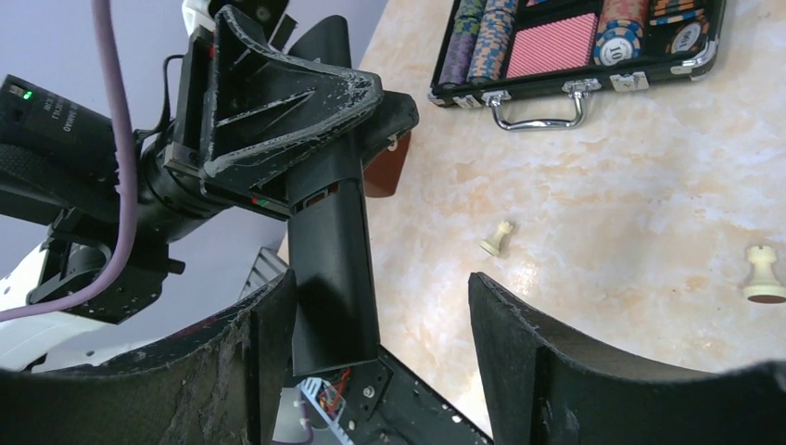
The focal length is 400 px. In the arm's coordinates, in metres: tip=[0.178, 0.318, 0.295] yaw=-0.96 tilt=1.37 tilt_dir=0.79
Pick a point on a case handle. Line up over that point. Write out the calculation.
Case handle: at (576, 88)
Going straight down, the gripper lands at: (382, 280)
Gap right in the image ~ 0.037 m
Gap up in the image ~ 0.241 m
Image right, in the arm's axes = (cos(yaw), sin(yaw)) = (cos(-0.96), sin(-0.96)) = (0.574, -0.819)
Image up, in the arm's axes = (-sin(yaw), cos(yaw)) = (0.819, 0.574)
Move = gap right * image right + gap up * image up = 0.037 * (0.574, -0.819) + 0.241 * (0.819, 0.574) = (0.219, 0.108) m
Goal = tip + move = (0.178, 0.318) + (0.219, 0.108) = (0.397, 0.426) m
Length of the move = sqrt(0.219**2 + 0.108**2) = 0.244 m
Lined up before the move (within 0.02 m)? 0.244 >= 0.02, so no
